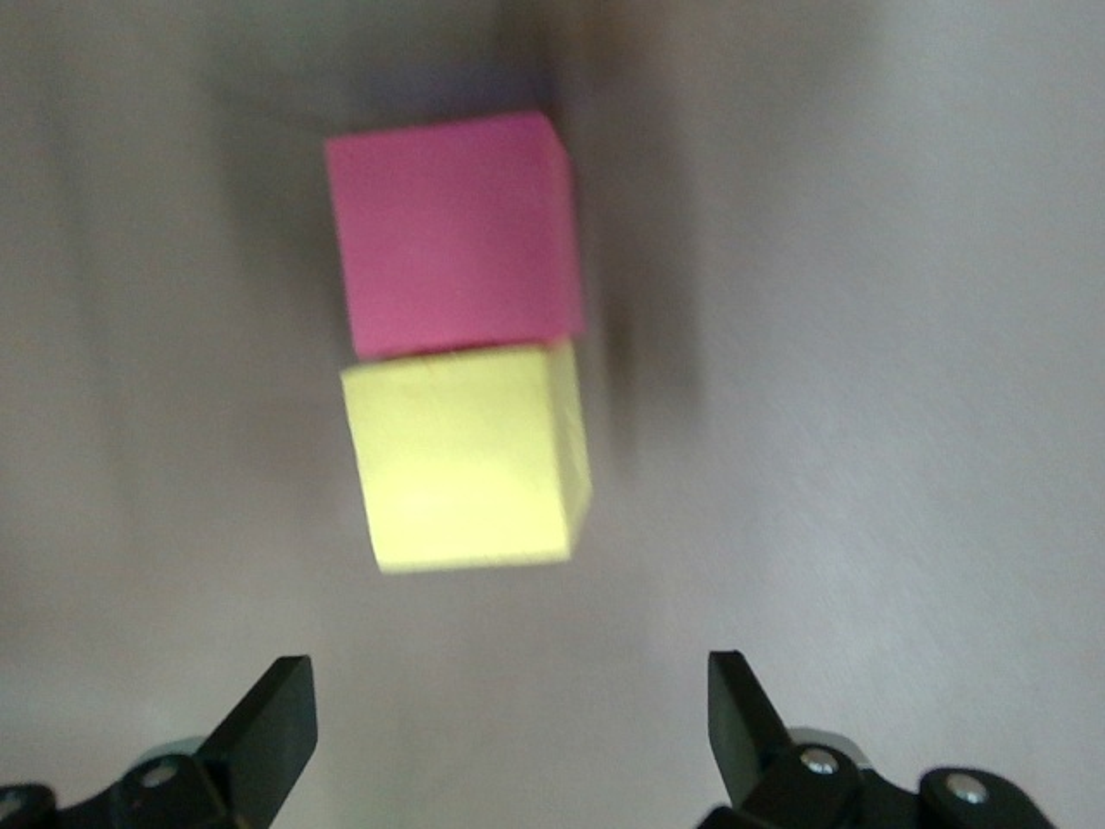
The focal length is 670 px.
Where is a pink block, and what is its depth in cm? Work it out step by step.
Position in the image: (454, 215)
Endpoints: (443, 125), (472, 346)
Apparent size = sqrt((472 - 443)**2 + (346 - 125)**2) = 223 px
Physical size ~ 5.8 cm
Distance from the camera = focal length * physical size / apparent size = 670 * 5.8 / 223 = 17.4 cm
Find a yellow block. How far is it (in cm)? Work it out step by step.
Position in the image: (470, 444)
Endpoints: (456, 352), (483, 564)
Apparent size = sqrt((483 - 456)**2 + (564 - 352)**2) = 214 px
Physical size ~ 6.0 cm
Distance from the camera = focal length * physical size / apparent size = 670 * 6.0 / 214 = 18.8 cm
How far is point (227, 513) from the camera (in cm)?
28.1
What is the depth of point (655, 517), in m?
0.25
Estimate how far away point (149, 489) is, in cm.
28.5
